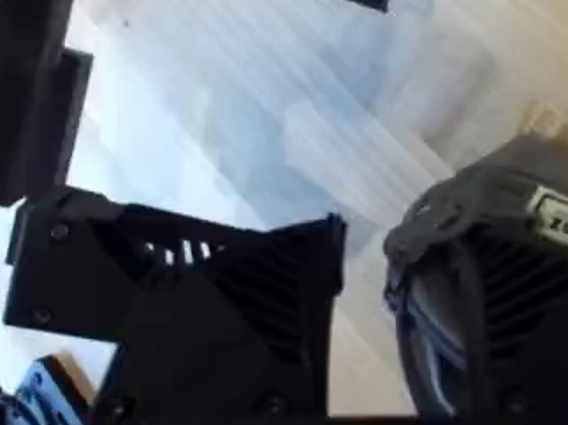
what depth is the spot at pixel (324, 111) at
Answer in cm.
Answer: I'd estimate 29.9 centimeters.
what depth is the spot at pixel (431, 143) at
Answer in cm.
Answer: I'd estimate 26.7 centimeters.
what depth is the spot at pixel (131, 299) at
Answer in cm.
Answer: I'd estimate 22.5 centimeters.
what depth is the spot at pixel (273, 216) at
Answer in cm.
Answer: I'd estimate 32.6 centimeters.
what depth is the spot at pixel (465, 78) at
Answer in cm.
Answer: I'd estimate 25.3 centimeters.
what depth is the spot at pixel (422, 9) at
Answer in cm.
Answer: I'd estimate 26.0 centimeters.
